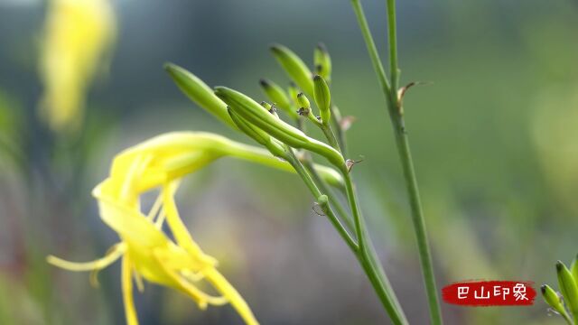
The z-distance from the camera to the green stem at (317, 196) is 38.0 centimeters.
When the elongated green bud at (276, 125) and the curved yellow petal at (181, 228) are compared by camera distance, the farther is the curved yellow petal.
From where the picture was taken, the yellow flower petal at (92, 264) is about 48.9 centimeters away.
From the viewpoint of this photo, the spot at (131, 194) is 45.0 centimeters away.
In this image, the depth of the spot at (391, 91) is roughly 40.6 centimeters.
The segment joining the yellow flower petal at (92, 264) and the curved yellow petal at (181, 228) has a length of 5.4 centimeters.
From the green stem at (317, 196) to the elongated green bud at (276, 125) it is 2.8 centimeters.
The spot at (179, 260) is at a depth of 44.9 centimeters.
